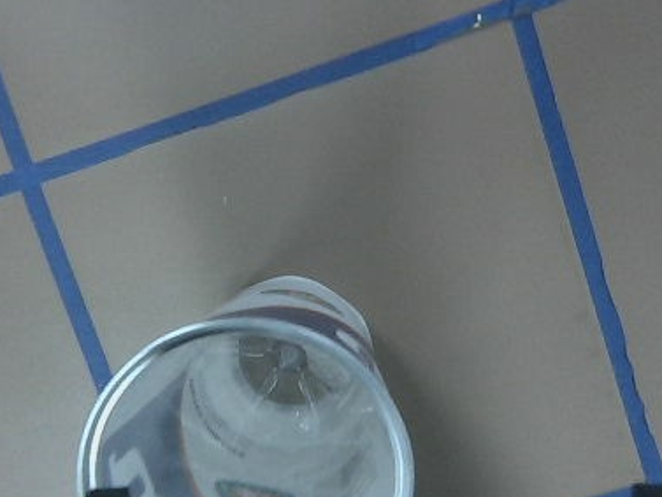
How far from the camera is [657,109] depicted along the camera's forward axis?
391mm

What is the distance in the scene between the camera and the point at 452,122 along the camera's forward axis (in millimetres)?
391

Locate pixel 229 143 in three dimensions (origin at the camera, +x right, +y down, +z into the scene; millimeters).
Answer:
(-48, -49, 391)

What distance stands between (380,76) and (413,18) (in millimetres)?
30

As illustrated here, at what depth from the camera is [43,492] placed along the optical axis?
395mm

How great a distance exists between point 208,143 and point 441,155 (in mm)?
110

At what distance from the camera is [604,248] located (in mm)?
392

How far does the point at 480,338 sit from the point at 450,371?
2.1 cm

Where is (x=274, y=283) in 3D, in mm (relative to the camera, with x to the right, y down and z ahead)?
(-27, 17, 391)

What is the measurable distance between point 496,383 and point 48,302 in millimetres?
219

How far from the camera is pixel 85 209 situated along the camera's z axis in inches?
15.43

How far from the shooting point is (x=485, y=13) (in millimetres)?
390

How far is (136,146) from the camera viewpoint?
0.39 meters

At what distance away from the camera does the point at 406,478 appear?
0.665ft

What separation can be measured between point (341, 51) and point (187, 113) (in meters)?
0.08

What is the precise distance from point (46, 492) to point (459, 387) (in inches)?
8.21

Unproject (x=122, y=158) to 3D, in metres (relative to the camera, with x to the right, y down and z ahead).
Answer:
(-0.099, -0.042, 0.391)

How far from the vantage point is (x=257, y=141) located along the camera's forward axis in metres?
0.39
